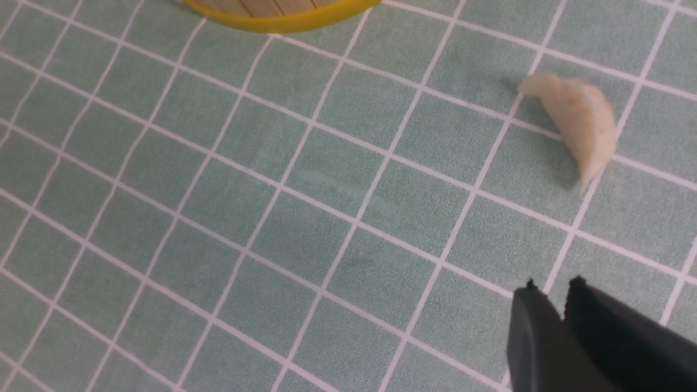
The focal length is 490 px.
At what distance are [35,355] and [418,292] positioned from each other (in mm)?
233

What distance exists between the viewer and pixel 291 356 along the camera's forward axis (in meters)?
0.257

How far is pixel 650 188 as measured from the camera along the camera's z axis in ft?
0.760

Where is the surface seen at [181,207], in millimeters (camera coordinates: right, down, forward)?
(-104, 1, 291)

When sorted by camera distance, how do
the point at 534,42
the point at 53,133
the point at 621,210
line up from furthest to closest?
1. the point at 53,133
2. the point at 534,42
3. the point at 621,210

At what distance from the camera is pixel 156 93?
1.024ft

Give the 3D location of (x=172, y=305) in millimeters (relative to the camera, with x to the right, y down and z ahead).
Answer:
(-105, 57, 280)

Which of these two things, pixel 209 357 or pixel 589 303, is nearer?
pixel 589 303

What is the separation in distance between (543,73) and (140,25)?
25.3 centimetres

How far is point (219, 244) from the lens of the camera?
280 millimetres

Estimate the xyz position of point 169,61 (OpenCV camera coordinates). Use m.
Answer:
(-0.120, -0.091, 0.314)

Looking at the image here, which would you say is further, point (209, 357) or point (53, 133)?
point (53, 133)

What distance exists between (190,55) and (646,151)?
0.862 feet

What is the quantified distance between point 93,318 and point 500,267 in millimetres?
233

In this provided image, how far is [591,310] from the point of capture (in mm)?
97

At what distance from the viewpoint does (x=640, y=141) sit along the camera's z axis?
9.33 inches

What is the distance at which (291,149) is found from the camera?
0.281 m

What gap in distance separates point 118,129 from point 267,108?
101 millimetres

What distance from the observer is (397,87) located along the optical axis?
0.895 ft

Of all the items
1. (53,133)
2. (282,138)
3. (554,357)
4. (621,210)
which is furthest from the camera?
(53,133)

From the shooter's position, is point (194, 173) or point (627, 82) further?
point (194, 173)

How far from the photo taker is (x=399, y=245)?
255mm

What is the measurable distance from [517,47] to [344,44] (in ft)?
0.314
